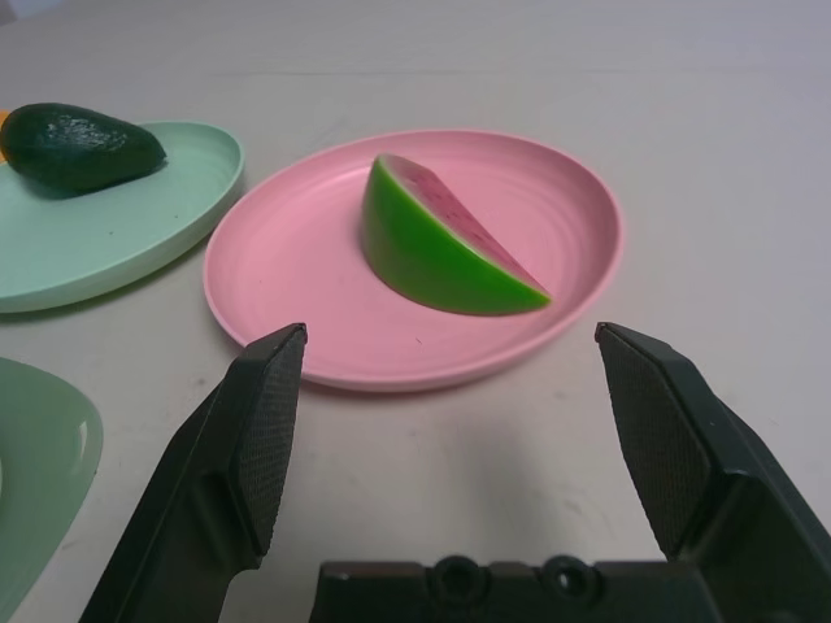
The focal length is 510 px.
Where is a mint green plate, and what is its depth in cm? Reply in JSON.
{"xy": [70, 249], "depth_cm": 28.1}
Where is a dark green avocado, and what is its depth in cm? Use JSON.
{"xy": [75, 149], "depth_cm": 32.4}
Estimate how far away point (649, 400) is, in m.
0.099
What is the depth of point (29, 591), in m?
0.153
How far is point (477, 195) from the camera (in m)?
0.274
